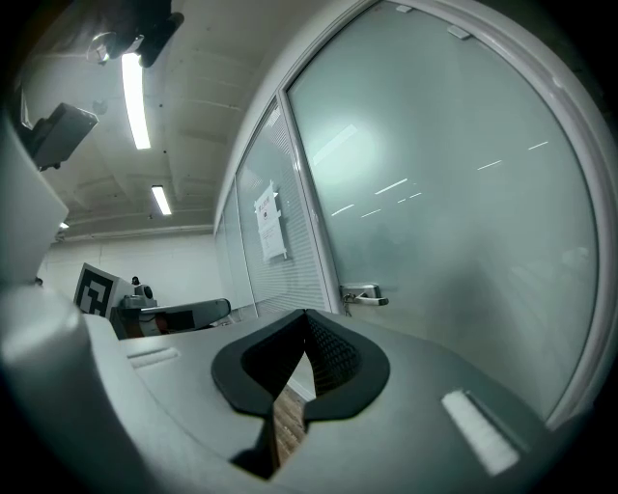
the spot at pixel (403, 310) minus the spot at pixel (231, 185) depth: -1261 mm
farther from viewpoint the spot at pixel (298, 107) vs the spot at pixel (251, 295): the spot at pixel (251, 295)
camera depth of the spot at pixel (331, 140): 497 mm
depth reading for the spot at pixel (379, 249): 416 mm
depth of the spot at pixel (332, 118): 473 mm
